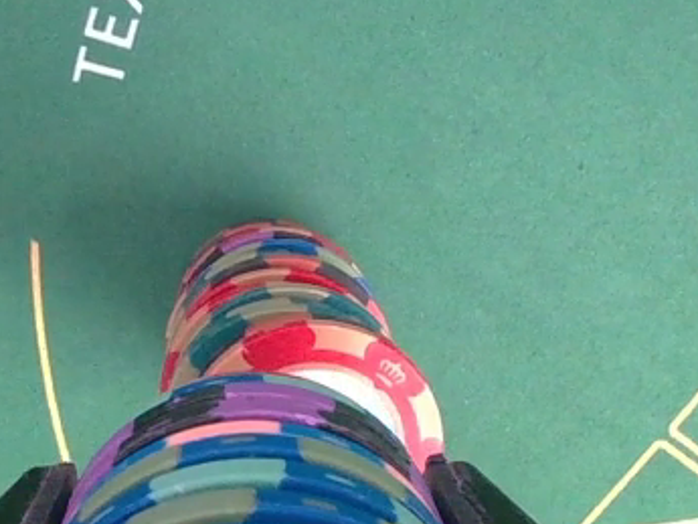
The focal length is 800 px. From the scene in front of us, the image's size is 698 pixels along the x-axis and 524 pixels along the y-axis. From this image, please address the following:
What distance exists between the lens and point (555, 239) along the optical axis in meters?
0.185

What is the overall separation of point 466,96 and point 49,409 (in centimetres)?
11.8

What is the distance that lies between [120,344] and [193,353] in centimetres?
6.0

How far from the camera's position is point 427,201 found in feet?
0.586

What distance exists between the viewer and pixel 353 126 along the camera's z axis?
172mm

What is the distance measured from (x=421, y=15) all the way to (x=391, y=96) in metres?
0.018

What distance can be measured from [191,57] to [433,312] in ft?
0.258

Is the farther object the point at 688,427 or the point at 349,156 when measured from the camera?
the point at 688,427

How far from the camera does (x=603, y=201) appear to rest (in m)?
0.184

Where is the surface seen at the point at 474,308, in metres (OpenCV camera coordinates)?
(0.028, 0.010, 0.186)

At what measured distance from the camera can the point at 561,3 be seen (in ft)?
0.565

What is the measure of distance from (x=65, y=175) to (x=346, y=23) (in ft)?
0.225

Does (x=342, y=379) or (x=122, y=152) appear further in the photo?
(x=122, y=152)

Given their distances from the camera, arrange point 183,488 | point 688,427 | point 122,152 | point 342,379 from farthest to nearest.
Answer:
1. point 688,427
2. point 122,152
3. point 342,379
4. point 183,488

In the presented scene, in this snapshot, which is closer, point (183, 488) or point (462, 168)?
point (183, 488)

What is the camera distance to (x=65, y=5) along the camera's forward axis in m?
0.158

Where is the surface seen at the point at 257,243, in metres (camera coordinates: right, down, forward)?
(-0.018, -0.004, 0.154)

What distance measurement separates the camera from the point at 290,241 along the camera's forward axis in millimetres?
154

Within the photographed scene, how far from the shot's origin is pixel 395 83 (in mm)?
172

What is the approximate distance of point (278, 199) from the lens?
0.570 ft

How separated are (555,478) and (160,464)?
144 millimetres

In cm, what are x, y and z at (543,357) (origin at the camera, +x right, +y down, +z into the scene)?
(4.4, 2.2, 19.1)

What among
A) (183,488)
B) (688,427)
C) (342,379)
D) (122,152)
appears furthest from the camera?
(688,427)
